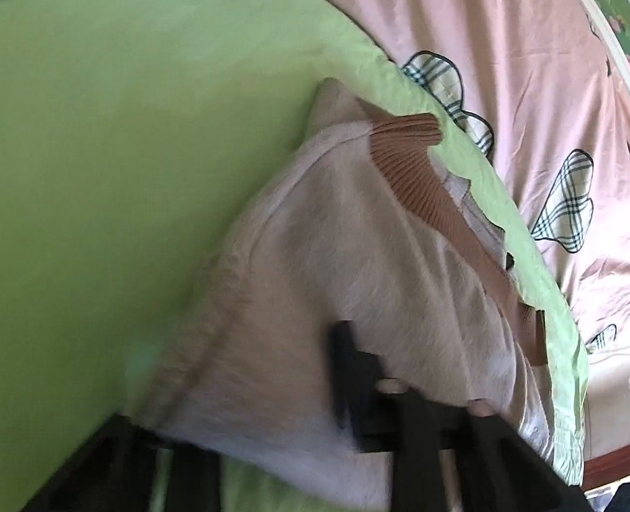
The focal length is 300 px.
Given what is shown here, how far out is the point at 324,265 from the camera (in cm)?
12.5

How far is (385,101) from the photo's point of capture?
0.933 ft

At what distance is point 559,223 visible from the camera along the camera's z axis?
17.31 inches

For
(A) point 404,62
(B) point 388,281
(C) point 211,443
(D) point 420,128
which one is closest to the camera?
(C) point 211,443

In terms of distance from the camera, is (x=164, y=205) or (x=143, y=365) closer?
(x=143, y=365)

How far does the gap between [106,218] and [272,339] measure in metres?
0.075

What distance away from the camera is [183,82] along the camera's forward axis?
0.137m

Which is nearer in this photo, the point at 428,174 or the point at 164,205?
the point at 164,205

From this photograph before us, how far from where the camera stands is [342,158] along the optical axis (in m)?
0.161

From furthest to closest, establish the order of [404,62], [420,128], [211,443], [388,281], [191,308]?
1. [404,62]
2. [420,128]
3. [388,281]
4. [191,308]
5. [211,443]

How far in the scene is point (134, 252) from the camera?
9.5 centimetres

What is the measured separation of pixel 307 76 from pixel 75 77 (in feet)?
0.563

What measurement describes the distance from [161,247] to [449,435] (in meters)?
0.116

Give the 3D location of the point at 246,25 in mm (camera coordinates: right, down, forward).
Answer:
(-55, -191, 192)

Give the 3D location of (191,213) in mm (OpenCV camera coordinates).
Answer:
(-51, -17, 116)

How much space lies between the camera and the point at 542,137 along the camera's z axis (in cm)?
34.5

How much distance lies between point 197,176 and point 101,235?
0.169 ft

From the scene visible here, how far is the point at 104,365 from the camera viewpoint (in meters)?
0.074

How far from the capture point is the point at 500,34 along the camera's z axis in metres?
0.266

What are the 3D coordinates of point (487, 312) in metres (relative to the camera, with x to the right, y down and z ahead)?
(0.129, 0.042, 0.196)

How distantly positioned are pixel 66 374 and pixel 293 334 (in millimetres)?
79

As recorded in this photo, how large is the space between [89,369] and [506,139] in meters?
0.524

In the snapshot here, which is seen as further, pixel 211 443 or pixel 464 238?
pixel 464 238
